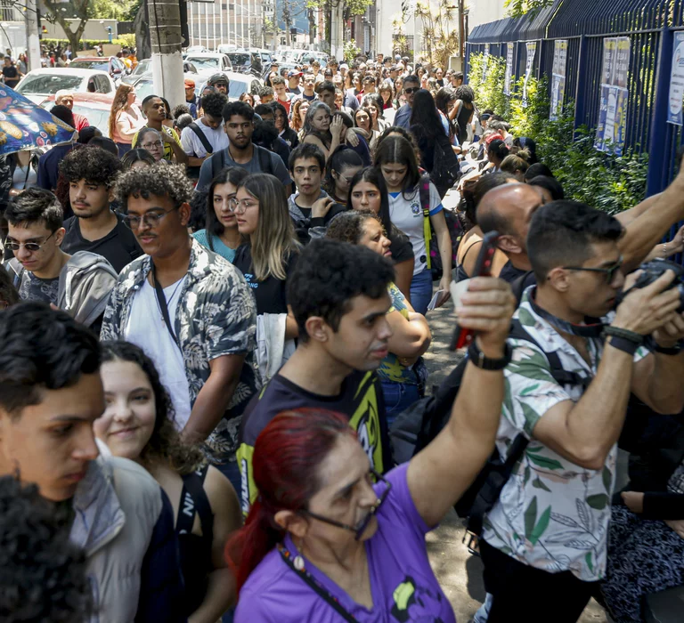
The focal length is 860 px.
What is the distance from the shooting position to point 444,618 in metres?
2.08

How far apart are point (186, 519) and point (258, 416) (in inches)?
14.3

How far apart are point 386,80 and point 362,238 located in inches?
697

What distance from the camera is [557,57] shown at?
13.6 meters

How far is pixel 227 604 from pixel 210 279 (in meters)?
1.47

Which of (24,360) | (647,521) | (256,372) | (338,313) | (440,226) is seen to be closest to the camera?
(24,360)

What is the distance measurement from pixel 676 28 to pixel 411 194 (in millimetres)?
2613

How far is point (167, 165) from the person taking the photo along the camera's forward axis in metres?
4.08

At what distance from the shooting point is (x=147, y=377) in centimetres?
279

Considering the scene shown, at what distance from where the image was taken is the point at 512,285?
134 inches

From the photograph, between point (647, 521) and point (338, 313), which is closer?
point (338, 313)

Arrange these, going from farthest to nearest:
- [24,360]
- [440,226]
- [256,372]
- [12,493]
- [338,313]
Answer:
[440,226], [256,372], [338,313], [24,360], [12,493]

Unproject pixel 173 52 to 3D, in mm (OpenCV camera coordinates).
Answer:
(-2247, -3445, 11484)

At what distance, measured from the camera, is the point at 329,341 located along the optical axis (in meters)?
2.63

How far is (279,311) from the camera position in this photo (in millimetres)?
4418

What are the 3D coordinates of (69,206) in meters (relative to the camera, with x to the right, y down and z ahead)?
(-1.98, -0.76, 6.25)

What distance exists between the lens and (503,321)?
6.77ft

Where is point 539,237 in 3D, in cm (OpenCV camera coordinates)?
(65, -25, 284)

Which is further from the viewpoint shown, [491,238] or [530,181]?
[530,181]

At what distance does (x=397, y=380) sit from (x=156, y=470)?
1848 mm

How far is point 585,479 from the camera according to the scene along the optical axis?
8.96ft

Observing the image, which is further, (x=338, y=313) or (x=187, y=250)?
(x=187, y=250)

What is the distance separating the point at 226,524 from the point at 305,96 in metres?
14.1
